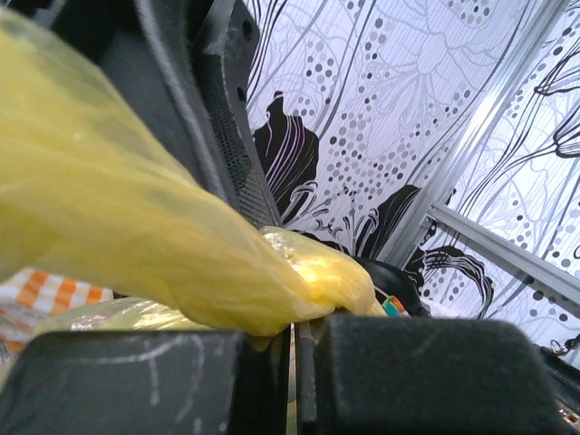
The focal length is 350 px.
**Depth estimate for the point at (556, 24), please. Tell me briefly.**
Maybe 25.4 inches.

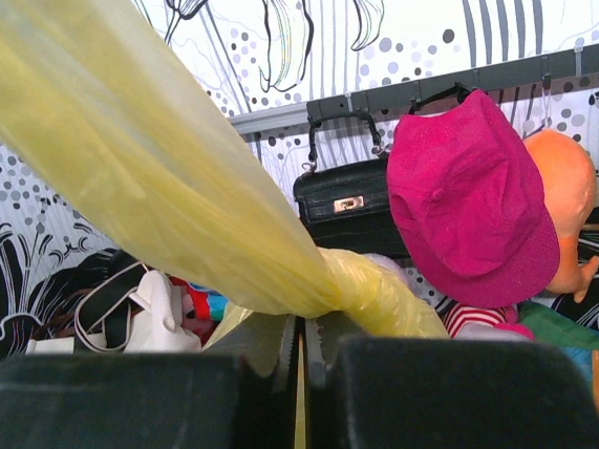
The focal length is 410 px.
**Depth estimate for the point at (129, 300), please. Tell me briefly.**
Maybe 23.0 inches.

